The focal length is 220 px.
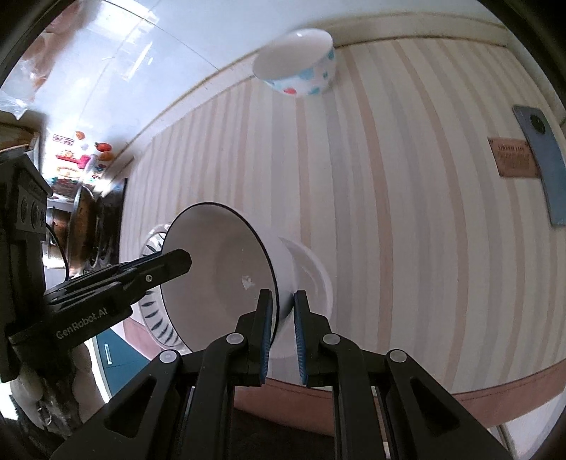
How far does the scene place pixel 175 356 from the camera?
6.2 centimetres

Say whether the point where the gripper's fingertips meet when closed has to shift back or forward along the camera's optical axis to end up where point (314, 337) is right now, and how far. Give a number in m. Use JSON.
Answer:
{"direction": "back", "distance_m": 0.052}

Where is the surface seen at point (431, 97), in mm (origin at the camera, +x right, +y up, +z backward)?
(181, 173, -177)

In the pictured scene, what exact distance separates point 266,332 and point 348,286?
15.2cm

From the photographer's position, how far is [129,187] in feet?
1.73

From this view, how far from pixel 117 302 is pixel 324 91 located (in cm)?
32.0

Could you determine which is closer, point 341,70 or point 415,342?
point 415,342

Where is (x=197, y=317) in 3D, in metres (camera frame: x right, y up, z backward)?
(-0.067, -0.061, -0.157)

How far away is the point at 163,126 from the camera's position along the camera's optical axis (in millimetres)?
435

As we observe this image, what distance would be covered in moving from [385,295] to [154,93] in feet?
1.77

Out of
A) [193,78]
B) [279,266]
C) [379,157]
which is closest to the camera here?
[279,266]

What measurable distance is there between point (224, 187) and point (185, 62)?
26.1 cm

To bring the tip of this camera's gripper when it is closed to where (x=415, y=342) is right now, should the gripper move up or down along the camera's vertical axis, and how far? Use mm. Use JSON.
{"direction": "down", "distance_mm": 68}

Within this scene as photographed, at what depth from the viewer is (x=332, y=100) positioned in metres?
0.24

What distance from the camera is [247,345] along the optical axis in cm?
7.3

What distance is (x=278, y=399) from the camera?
238 millimetres

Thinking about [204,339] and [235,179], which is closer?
[204,339]

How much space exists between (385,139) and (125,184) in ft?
2.31

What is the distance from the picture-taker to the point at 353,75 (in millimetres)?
228

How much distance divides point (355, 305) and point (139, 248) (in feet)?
1.57

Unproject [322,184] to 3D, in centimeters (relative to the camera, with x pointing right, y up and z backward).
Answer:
(4.6, 6.2, -24.0)

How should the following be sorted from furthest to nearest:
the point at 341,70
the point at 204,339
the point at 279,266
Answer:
the point at 341,70, the point at 204,339, the point at 279,266

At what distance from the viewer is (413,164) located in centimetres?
19.2

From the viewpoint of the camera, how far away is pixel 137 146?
1.620ft

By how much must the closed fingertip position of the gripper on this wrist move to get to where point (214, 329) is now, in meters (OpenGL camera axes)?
(-0.055, -0.035, -0.029)

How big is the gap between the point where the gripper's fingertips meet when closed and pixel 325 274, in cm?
11.0

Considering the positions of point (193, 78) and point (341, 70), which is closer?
point (341, 70)
